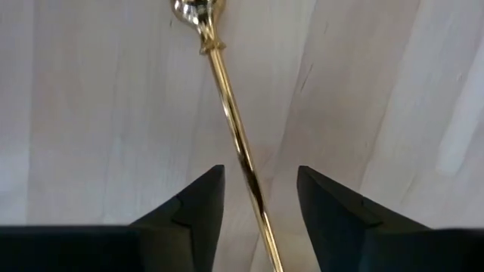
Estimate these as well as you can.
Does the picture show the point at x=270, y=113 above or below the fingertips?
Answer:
The point at x=270, y=113 appears above the fingertips in the picture.
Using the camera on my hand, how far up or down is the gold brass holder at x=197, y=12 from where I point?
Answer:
Offset is 3 inches up.
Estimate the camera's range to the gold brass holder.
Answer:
Its depth is about 5 inches.
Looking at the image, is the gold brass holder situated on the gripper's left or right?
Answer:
Left for the gold brass holder.
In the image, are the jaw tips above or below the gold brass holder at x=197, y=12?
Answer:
In the image, the jaw tips are below the gold brass holder at x=197, y=12.
